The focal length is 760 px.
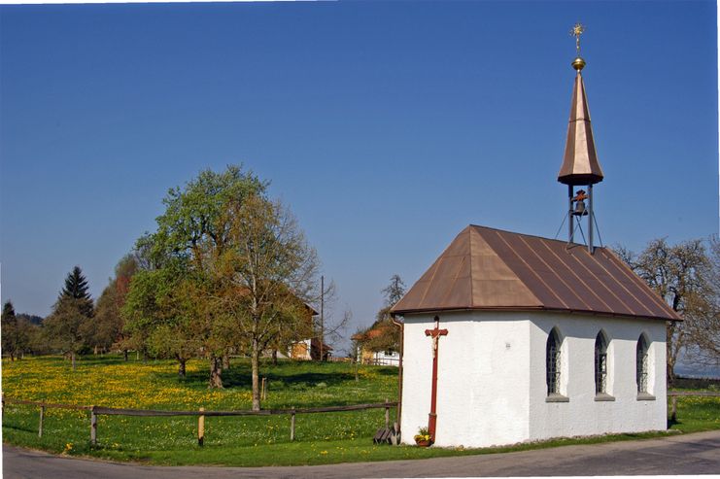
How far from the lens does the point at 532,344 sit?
19969 millimetres

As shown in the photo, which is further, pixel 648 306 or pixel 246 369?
pixel 246 369

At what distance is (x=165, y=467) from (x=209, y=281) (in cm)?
2328

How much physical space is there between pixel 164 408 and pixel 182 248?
48.7 feet

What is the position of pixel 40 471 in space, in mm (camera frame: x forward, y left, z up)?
(15281, 6448, -4684)

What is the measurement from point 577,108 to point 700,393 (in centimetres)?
1299

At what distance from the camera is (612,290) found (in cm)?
2388

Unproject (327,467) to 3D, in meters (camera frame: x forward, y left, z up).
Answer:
(16.17, 0.68, -4.87)

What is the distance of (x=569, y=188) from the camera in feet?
87.7

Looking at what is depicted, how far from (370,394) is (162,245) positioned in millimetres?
14977

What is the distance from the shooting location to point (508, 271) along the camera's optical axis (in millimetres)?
20844

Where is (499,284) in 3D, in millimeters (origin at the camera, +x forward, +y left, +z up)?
(20516, -3789, -1210)

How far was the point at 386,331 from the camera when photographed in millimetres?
58031

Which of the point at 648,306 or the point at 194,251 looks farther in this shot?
the point at 194,251

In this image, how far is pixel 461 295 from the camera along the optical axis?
2030 cm

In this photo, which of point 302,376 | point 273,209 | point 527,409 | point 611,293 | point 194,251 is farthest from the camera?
point 302,376

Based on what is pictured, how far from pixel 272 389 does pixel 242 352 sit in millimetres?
8811

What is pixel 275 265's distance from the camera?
106 ft

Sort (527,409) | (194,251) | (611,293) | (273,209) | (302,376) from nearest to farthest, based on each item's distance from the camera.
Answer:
(527,409)
(611,293)
(273,209)
(194,251)
(302,376)

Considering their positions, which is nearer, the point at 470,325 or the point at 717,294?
the point at 470,325

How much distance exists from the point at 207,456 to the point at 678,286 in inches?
1661

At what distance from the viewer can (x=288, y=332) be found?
32844 mm

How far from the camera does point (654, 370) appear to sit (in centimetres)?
2409
